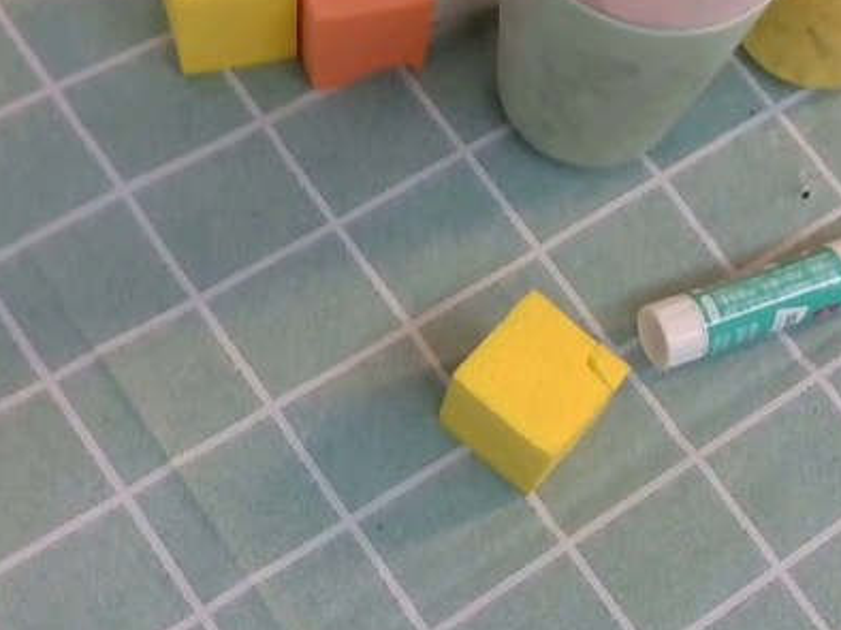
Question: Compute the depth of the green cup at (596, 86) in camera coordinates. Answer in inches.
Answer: 14.1 in

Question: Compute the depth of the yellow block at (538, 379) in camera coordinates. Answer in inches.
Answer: 13.7 in

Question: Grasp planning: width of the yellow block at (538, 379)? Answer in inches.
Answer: 1.4 in

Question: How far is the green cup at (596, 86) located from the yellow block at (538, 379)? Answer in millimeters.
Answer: 84 mm

